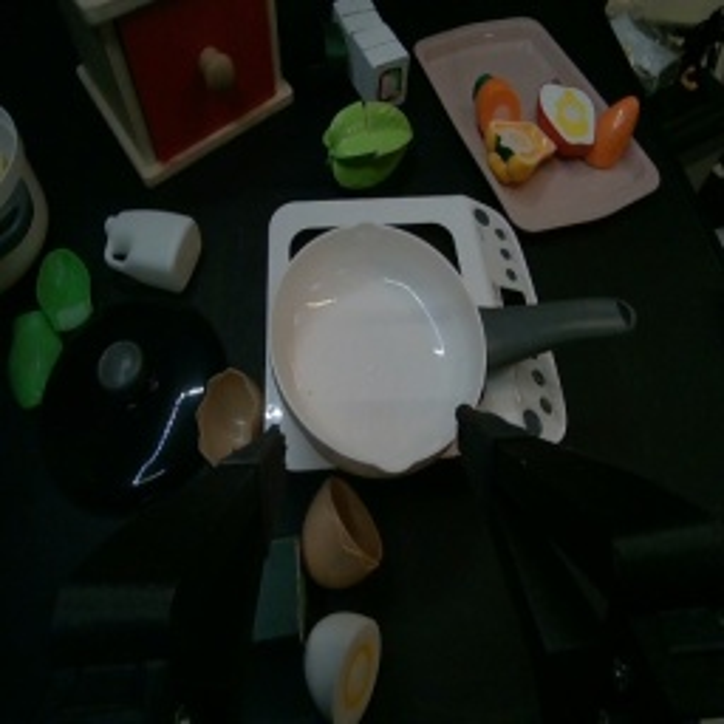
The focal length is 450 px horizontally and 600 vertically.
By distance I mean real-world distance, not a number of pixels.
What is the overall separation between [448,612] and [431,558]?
2.8 cm

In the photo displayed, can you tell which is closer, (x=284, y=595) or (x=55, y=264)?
(x=284, y=595)

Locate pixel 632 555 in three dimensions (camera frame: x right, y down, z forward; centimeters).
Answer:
(3.4, 1.8, 5.5)

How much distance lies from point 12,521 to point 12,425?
5.9 centimetres

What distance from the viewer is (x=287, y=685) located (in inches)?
10.66

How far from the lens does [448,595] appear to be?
302mm

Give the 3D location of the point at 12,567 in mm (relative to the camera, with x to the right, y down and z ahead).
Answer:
(-236, 102, 296)

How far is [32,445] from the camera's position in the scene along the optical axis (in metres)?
0.329

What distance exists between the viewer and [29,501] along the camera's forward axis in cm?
31.3

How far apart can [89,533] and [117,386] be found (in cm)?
7.9

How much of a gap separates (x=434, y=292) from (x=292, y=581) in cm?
17.0

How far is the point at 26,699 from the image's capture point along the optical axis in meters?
0.268

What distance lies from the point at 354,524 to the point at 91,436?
0.196 meters

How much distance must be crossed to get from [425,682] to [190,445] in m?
0.200

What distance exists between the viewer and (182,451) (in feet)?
1.040

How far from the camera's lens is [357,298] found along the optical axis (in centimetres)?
31.8

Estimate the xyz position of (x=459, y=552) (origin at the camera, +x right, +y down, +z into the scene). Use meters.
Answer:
(0.068, 0.099, 0.313)

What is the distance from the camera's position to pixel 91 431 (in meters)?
0.317

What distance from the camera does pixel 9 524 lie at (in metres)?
0.307
